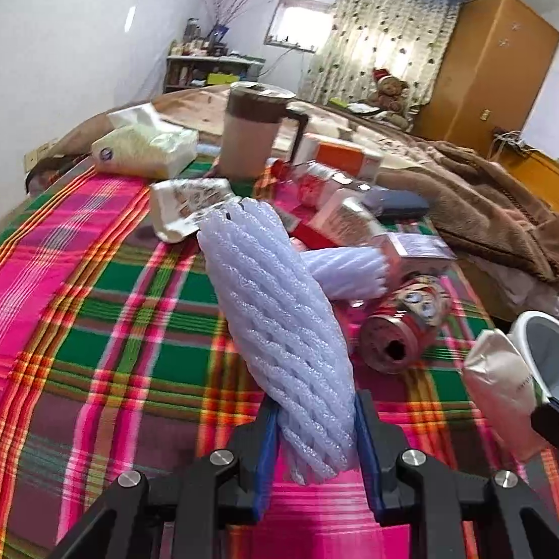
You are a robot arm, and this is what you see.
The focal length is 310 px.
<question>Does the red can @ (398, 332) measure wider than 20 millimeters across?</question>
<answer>Yes.</answer>
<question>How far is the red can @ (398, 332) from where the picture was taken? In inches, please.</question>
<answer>8.0 inches.</answer>
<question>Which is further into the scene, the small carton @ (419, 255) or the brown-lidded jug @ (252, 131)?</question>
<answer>The brown-lidded jug.</answer>
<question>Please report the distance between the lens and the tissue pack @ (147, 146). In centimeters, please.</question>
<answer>30.3 centimeters.</answer>
